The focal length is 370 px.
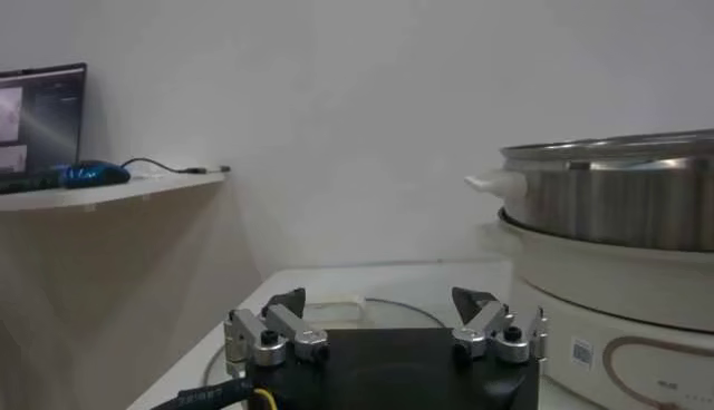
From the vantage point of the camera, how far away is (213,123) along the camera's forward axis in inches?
29.75

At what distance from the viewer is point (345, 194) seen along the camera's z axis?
2.419ft

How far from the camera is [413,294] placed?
58.1 cm

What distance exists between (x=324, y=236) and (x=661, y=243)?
58.2 cm

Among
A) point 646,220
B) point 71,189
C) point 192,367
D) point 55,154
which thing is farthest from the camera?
point 55,154

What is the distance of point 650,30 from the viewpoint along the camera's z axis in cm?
61.4

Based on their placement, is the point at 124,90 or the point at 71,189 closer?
the point at 71,189

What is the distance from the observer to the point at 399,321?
0.49 m

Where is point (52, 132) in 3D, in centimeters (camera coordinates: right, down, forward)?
(-63.5, -15.8, 74.8)

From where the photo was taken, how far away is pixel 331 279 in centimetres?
68.0

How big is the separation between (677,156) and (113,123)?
937 mm

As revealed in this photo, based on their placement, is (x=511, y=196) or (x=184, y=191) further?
(x=184, y=191)

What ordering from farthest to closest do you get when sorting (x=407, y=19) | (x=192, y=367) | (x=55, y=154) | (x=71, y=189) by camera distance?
1. (x=55, y=154)
2. (x=407, y=19)
3. (x=71, y=189)
4. (x=192, y=367)

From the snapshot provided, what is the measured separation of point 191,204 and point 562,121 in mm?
756

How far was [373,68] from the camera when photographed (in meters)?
0.70

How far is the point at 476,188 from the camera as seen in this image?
349mm

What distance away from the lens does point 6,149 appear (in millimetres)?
758

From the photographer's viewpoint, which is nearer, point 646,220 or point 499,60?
point 646,220

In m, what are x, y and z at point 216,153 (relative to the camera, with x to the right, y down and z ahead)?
(-0.300, -0.115, 0.764)

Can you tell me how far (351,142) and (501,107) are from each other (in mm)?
286

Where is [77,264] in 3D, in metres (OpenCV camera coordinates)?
(-0.657, 0.130, 0.841)

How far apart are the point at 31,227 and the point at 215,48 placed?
2.004ft

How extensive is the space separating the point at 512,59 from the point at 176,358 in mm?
950
